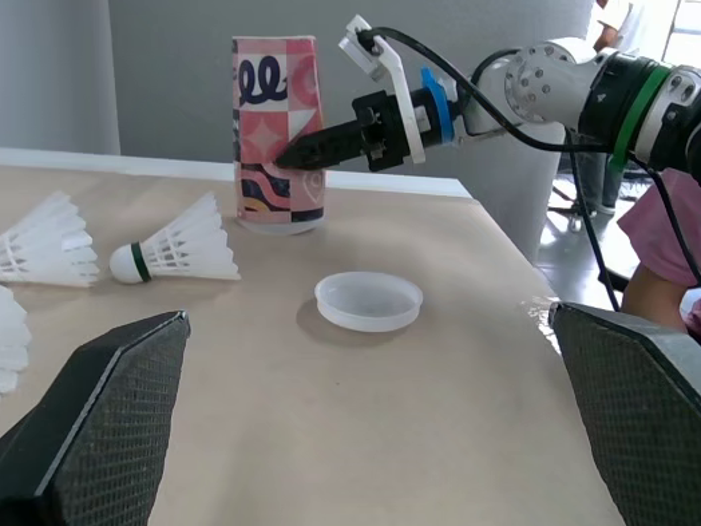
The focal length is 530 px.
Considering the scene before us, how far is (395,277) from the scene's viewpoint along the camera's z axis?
1.180ft

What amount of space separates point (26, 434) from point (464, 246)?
1.349 feet

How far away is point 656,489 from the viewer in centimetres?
7.0

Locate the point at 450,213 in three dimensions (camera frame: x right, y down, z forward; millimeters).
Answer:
(100, -50, 535)

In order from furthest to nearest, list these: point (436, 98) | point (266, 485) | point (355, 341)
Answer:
point (436, 98)
point (355, 341)
point (266, 485)

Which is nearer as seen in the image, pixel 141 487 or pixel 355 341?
pixel 141 487

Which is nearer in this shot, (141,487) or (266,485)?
(141,487)

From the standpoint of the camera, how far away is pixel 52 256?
299 millimetres

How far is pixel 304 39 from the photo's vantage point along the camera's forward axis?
400mm

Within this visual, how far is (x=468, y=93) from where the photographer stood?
39.5 cm

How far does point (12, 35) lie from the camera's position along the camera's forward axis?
0.831 m

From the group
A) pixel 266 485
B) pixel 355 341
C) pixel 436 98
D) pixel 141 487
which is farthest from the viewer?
pixel 436 98

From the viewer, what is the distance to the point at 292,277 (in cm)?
36.0

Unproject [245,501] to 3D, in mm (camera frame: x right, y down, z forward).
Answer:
(-37, 85, 182)

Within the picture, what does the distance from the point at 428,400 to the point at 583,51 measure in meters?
0.269

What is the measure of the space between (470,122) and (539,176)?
23.87 inches

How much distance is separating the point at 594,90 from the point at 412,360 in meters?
0.220

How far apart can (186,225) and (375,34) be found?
7.55 inches

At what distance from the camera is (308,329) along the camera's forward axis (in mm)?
297

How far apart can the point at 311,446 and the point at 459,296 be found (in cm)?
17.9

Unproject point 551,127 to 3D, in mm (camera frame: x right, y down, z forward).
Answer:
(152, -102, 402)

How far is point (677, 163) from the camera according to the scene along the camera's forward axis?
0.335m
